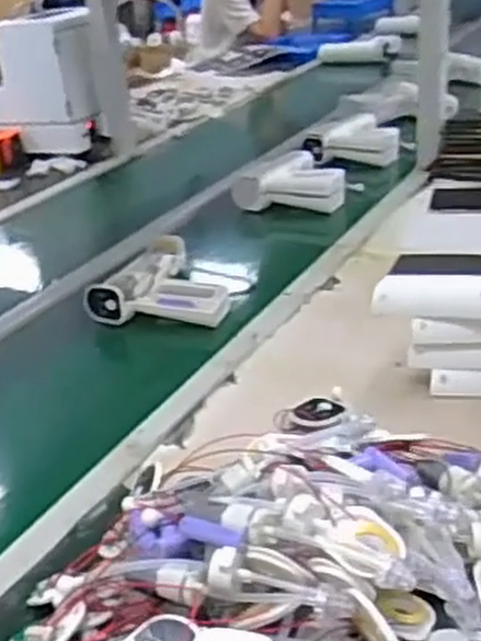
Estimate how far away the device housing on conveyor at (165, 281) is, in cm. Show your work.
Opposite edges: (84, 293), (231, 295)
Real size ≈ 20.2 cm
Size in the image = √((231 - 84)² + (295 - 293)²) = 147 px
Focal length ≈ 870 px
Depth = focal length × real size / size in the image = 870 × 20.2 / 147 = 119.6 cm
